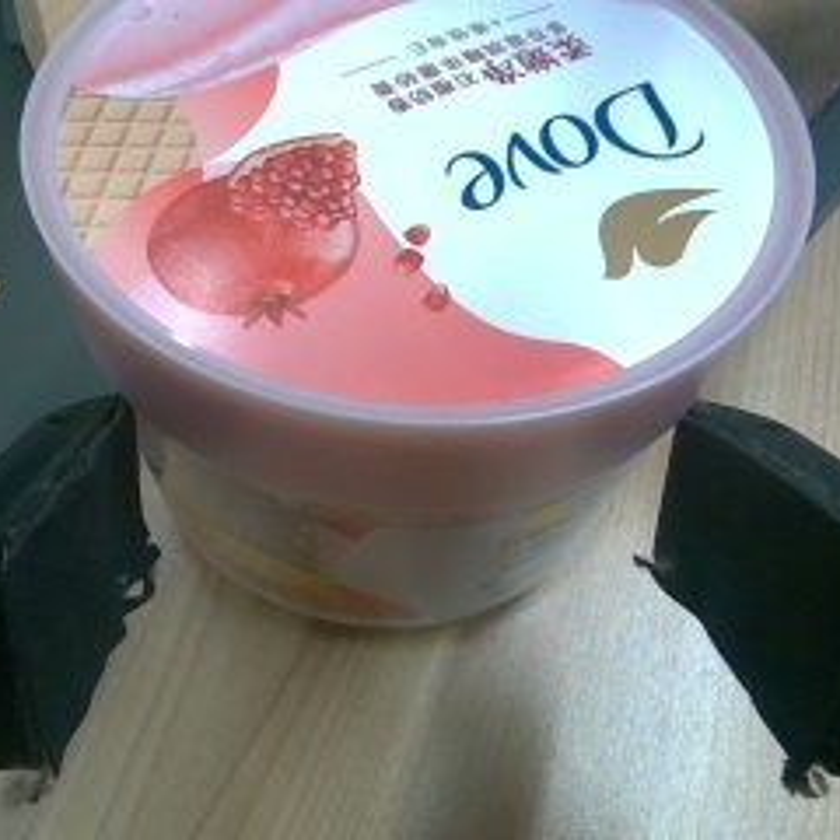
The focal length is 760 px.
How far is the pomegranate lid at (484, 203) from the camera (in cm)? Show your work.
Actual size ≈ 7.8 cm
Endpoints: (36, 203), (806, 203)
Size in the image = 806 - 36 = 770 px
Depth = focal length × actual size / size in the image = 760 × 7.8 / 770 = 7.7 cm
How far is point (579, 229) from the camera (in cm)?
7.5
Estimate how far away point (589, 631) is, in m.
0.132
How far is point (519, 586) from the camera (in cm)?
10.9
